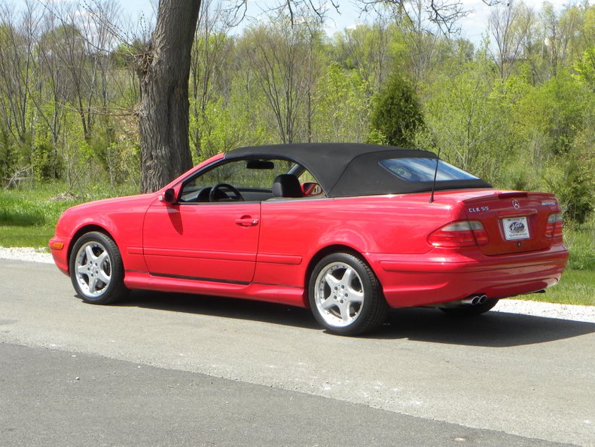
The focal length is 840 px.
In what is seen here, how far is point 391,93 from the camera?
28406 mm

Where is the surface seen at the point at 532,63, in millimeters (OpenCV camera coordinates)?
(17838, -12102, 63812)

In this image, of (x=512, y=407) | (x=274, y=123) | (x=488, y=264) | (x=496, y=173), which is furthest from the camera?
(x=274, y=123)

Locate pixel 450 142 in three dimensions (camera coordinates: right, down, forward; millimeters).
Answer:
(4585, -2433, 25188)

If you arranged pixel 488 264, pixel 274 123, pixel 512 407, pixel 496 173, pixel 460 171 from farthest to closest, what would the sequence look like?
pixel 274 123
pixel 496 173
pixel 460 171
pixel 488 264
pixel 512 407

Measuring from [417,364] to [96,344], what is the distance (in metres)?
2.41

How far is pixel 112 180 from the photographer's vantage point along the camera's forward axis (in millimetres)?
27734

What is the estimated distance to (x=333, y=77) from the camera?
43.0 meters

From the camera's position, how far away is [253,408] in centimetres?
462

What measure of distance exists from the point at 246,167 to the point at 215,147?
21.8 meters

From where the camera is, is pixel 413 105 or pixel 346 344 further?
pixel 413 105

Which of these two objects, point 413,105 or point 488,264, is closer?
point 488,264

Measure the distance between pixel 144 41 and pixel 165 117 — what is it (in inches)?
96.4

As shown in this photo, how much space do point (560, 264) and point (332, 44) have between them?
212 feet

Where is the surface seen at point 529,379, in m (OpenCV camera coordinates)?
(1.45, 0.97, 5.25)

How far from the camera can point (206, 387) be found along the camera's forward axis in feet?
16.6

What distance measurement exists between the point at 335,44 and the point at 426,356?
218 ft

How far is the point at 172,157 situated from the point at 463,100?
578 inches

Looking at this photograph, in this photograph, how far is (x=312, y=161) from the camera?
7.05 metres

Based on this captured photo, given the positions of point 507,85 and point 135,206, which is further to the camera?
point 507,85

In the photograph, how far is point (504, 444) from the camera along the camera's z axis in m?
3.98

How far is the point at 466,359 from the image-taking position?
19.1ft

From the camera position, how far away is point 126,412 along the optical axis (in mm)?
4551
